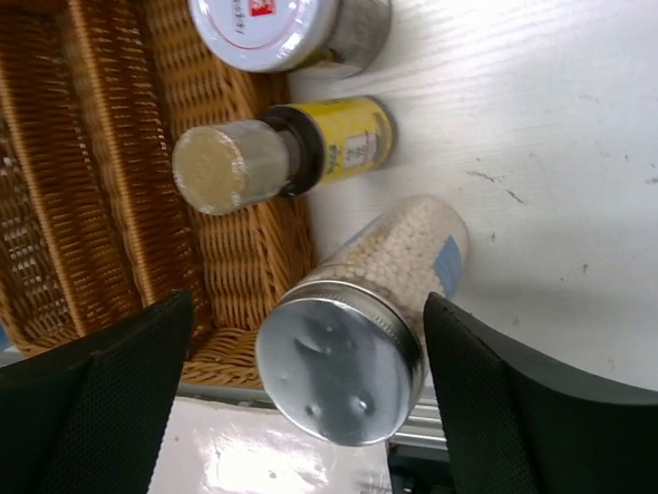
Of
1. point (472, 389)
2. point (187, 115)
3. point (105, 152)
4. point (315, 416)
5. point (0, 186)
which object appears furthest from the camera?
point (0, 186)

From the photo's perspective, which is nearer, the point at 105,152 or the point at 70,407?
the point at 70,407

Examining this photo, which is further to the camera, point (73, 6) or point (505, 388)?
point (73, 6)

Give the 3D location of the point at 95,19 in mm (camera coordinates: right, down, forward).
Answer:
(-139, -135, 258)

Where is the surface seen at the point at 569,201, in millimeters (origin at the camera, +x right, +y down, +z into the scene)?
(129, -24, 234)

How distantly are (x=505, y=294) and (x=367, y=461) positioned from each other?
0.177 metres

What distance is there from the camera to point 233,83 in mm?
218

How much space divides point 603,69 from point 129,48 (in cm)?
27.4

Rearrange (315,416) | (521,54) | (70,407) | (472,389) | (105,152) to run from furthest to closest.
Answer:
(105,152)
(521,54)
(315,416)
(472,389)
(70,407)

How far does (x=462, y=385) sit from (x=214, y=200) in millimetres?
89

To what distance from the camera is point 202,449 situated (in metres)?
0.416

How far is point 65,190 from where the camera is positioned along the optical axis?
326mm

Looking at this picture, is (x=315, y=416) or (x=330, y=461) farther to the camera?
(x=330, y=461)

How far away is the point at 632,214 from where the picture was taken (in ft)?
0.736

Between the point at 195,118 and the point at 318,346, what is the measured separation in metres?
0.216

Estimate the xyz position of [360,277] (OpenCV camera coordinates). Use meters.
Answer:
(0.011, 0.010, 0.150)

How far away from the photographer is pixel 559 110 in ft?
0.732

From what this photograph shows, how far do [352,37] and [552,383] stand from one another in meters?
0.177

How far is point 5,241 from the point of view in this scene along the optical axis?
14.53 inches

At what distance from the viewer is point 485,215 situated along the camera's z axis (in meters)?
0.253

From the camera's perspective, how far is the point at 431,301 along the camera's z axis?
14.1cm

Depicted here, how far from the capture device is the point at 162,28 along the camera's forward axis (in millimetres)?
288

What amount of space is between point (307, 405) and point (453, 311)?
0.208ft
